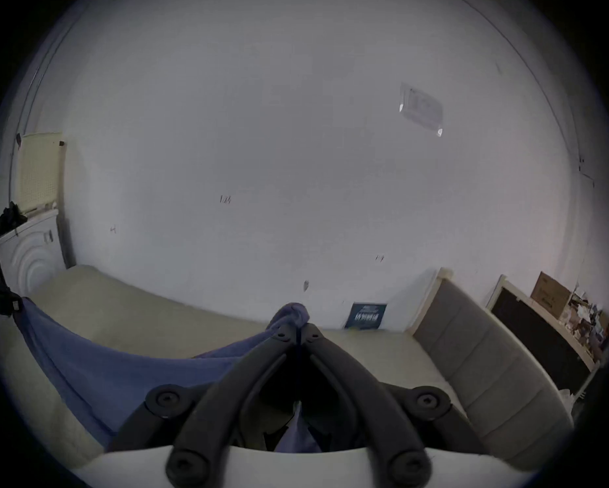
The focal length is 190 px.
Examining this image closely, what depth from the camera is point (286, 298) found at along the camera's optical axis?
732 mm

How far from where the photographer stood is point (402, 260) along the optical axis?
0.717m

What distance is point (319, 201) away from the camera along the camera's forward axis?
61.9cm

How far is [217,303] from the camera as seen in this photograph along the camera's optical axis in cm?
71.7

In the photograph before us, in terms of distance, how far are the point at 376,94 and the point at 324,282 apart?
0.749m

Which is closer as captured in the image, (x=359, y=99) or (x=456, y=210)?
(x=359, y=99)

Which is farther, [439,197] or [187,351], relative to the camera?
[439,197]

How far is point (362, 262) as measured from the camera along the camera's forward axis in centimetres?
70.6

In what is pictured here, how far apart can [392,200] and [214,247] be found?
68.9cm

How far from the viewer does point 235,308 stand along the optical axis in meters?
0.730

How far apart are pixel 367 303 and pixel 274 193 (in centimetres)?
60.0

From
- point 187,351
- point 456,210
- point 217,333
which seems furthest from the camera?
point 456,210

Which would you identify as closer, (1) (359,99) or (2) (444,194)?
(1) (359,99)

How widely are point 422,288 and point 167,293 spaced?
3.980 feet

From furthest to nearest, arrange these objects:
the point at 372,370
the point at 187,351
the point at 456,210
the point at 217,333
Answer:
the point at 456,210 > the point at 217,333 > the point at 372,370 > the point at 187,351

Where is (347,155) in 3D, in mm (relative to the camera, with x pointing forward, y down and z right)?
(572, -299, 145)

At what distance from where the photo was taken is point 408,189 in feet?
2.038

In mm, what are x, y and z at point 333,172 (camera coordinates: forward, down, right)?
(589, -240, 98)

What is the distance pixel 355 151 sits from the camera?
56.8 centimetres

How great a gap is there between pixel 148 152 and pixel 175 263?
471 mm

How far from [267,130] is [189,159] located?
29.4cm

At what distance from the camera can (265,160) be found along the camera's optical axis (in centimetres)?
56.1

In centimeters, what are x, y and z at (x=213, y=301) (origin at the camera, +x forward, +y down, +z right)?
(71.4, 24.9, -39.1)
